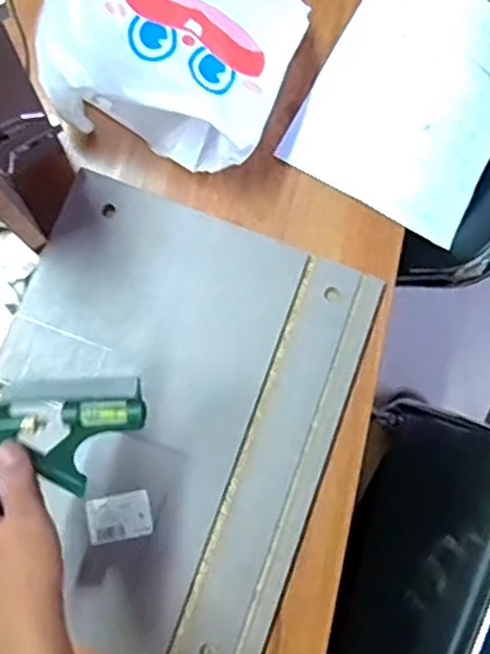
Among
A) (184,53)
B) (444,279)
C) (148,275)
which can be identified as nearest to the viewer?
(184,53)

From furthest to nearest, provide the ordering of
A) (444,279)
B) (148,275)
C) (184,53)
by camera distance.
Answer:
1. (444,279)
2. (148,275)
3. (184,53)

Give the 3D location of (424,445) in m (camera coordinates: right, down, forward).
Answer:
(0.176, 0.115, 0.701)

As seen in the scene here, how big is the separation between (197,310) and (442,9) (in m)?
0.439

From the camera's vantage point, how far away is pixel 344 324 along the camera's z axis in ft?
2.266

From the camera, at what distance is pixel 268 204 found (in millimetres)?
714

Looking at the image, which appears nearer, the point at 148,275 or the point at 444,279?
the point at 148,275

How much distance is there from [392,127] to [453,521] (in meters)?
0.404

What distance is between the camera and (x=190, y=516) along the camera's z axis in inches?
26.29

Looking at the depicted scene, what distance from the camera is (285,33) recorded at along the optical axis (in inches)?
25.73

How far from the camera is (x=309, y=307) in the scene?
2.272 ft

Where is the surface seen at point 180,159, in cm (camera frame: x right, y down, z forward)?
(-6.5, -16.8, 68.2)

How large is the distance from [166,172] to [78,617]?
0.431 meters

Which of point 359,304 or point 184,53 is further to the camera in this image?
point 359,304

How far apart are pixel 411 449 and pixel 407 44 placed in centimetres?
43.3

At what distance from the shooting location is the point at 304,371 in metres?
0.687

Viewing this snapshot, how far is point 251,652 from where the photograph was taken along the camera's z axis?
2.157 feet

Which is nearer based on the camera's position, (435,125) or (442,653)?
(442,653)

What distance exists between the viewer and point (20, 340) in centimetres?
66.5

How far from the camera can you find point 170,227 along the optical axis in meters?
0.669

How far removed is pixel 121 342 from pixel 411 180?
1.156ft

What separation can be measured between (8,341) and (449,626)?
1.588 feet

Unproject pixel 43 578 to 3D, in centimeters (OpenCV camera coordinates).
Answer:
(-12.4, 15.4, 43.9)
